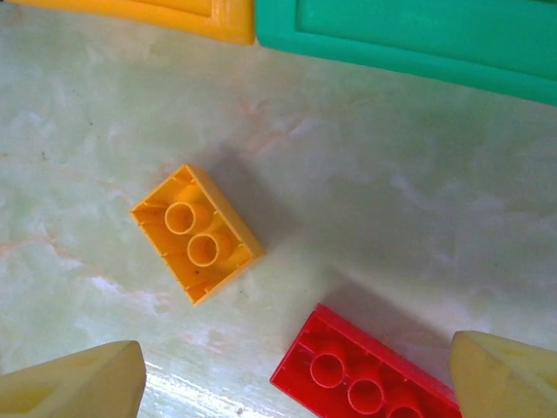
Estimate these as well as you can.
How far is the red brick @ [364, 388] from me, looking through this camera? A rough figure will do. ~140mm.
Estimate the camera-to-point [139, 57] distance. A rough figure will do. ~184mm.
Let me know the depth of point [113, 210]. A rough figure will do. ~182mm.
